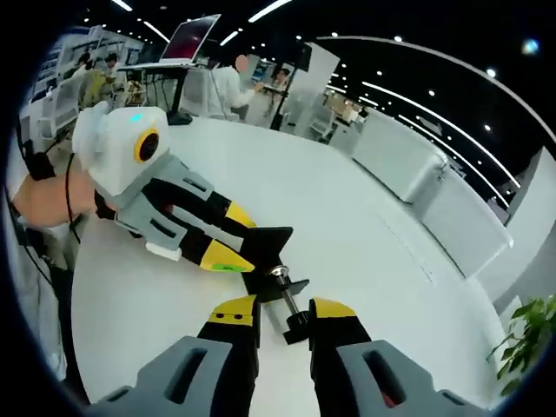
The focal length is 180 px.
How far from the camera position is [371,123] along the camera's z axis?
712 millimetres

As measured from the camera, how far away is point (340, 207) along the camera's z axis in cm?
38.4

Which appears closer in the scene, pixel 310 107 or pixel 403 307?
pixel 403 307

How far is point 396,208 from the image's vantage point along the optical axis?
21.97 inches

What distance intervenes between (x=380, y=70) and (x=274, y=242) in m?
5.172

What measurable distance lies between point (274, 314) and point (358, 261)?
167 mm

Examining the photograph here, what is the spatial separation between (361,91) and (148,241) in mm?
5522

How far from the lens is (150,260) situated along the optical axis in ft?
0.463

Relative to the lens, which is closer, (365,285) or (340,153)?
(365,285)

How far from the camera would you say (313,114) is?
3187 mm

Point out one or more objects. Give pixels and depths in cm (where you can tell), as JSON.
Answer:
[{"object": "knob", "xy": [296, 326], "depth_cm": 11.2}, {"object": "laptop", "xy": [195, 36]}]

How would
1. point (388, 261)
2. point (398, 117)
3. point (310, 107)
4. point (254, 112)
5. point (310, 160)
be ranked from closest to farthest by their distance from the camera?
point (388, 261), point (310, 160), point (254, 112), point (310, 107), point (398, 117)

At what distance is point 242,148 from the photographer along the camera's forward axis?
0.428 metres

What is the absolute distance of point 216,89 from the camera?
1.100m

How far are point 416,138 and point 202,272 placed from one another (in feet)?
2.525

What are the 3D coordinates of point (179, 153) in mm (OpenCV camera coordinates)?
(-211, -111, 304)

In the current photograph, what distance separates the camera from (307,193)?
370 millimetres

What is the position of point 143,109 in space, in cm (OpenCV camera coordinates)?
(-10.1, -7.0, 8.5)
